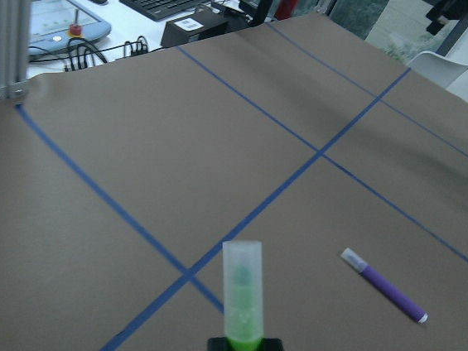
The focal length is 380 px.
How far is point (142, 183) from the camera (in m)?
0.531
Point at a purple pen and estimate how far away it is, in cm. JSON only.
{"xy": [415, 313], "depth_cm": 51.5}
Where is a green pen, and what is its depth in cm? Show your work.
Position in the image: (243, 255)
Edges: (223, 296), (261, 295)
Size in pixels = √((261 − 223)² + (296 − 295)²) = 38 px
True size ≈ 1.8 cm
Depth = focal length × true size / size in pixels = 380 × 1.8 / 38 = 18.0 cm
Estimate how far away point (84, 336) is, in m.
0.365
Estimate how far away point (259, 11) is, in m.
1.263
